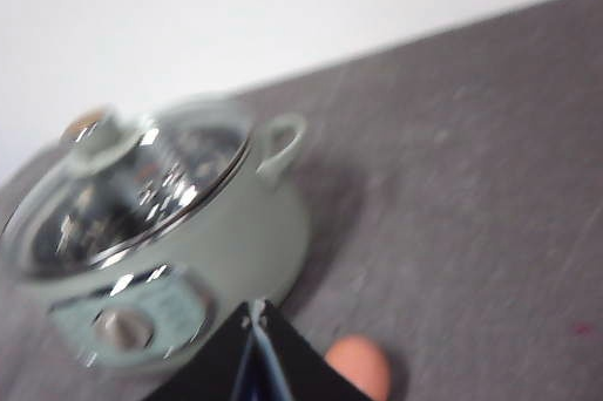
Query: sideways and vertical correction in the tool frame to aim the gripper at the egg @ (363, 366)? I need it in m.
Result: 0.07 meters right / 0.14 meters down
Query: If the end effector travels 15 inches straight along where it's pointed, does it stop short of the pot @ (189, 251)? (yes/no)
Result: no
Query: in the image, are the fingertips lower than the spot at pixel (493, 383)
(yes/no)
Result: no
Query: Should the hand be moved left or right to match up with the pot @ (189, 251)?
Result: left
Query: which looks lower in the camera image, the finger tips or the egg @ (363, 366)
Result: the egg @ (363, 366)
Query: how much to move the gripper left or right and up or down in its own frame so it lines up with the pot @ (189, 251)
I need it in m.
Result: 0.04 meters left / 0.08 meters down
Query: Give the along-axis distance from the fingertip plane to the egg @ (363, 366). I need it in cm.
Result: 16 centimeters
